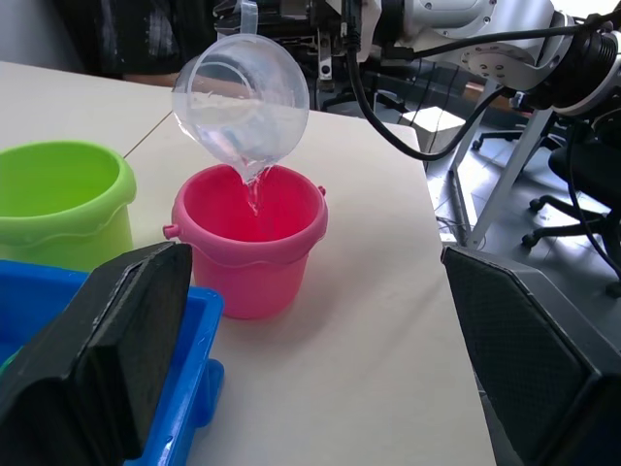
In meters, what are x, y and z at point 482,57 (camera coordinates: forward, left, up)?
(0.293, -0.135, 0.137)

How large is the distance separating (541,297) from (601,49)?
312mm

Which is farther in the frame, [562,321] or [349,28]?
[349,28]

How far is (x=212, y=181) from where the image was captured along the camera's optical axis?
29.8cm

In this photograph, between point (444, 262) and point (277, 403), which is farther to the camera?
point (277, 403)

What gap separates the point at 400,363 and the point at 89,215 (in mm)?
249

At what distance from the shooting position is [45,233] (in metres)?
0.251

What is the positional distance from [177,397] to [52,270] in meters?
0.121

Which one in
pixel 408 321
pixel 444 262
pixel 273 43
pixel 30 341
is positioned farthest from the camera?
pixel 408 321

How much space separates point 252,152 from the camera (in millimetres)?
275

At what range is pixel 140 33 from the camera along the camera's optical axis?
83.3 centimetres

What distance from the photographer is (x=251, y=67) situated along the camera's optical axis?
253 millimetres

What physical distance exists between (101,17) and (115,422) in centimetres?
103.1

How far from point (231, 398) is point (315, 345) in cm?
7.6

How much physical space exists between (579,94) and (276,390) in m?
0.324

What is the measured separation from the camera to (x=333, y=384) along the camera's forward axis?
275 millimetres

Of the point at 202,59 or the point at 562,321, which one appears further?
the point at 202,59

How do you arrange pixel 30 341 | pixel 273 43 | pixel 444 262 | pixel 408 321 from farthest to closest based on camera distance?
pixel 408 321 > pixel 273 43 > pixel 444 262 > pixel 30 341

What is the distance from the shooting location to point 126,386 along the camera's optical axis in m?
0.059

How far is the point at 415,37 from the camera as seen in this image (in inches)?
11.14

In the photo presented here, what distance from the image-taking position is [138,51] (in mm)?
845

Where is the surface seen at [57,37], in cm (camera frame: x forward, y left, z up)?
(90.3, 60.1, 47.0)

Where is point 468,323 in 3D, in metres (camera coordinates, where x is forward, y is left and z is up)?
(0.085, -0.036, -0.020)
